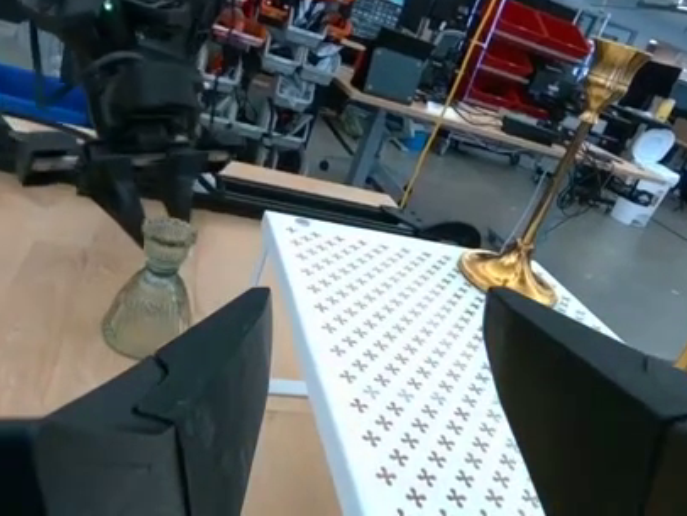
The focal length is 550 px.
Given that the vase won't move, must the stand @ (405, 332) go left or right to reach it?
left
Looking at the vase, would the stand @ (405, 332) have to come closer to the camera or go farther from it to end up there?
farther
